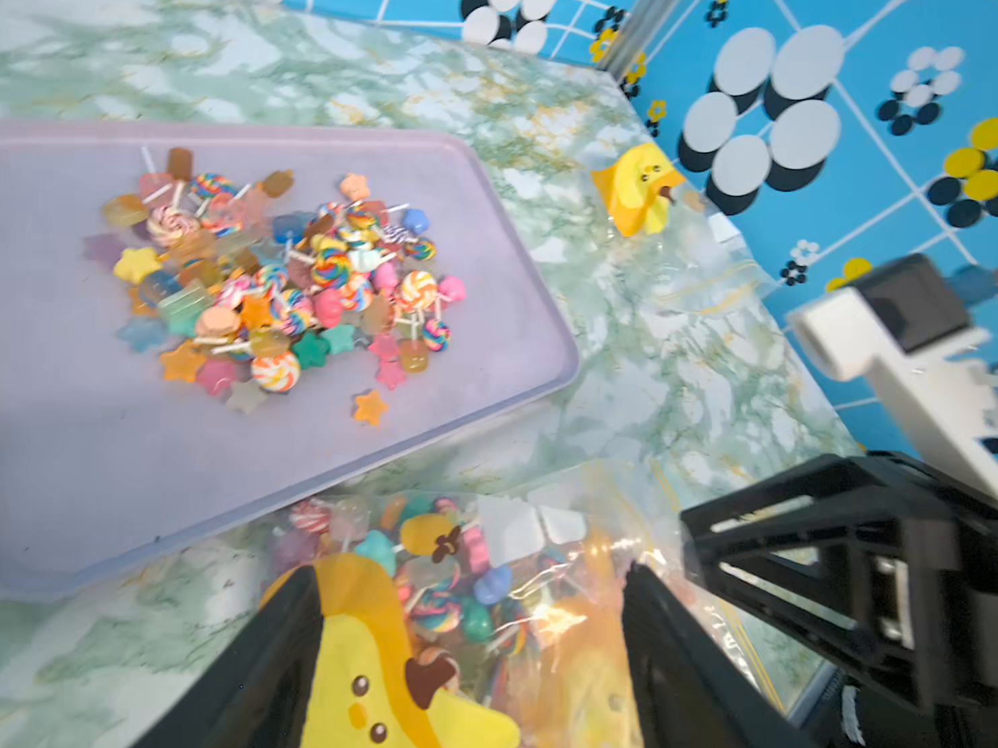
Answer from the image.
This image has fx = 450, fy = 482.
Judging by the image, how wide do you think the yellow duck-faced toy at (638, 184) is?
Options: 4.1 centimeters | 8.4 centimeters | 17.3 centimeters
8.4 centimeters
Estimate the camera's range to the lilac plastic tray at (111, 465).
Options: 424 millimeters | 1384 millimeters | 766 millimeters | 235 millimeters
235 millimeters
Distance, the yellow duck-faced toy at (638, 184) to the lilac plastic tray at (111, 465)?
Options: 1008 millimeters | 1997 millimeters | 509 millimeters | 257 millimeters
509 millimeters
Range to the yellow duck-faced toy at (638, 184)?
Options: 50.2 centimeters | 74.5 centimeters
50.2 centimeters
